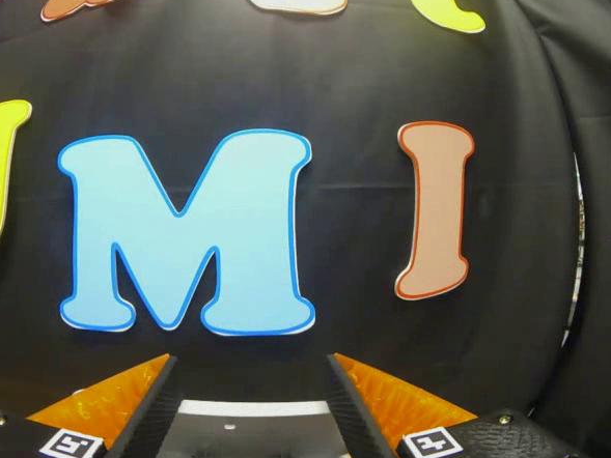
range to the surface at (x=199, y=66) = 0.386 m.
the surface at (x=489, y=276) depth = 0.524 m.
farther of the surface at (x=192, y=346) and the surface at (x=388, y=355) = The surface at (x=388, y=355).
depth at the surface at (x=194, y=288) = 0.374 m.
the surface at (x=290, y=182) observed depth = 0.400 m.
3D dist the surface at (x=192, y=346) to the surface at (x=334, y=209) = 0.277 m.
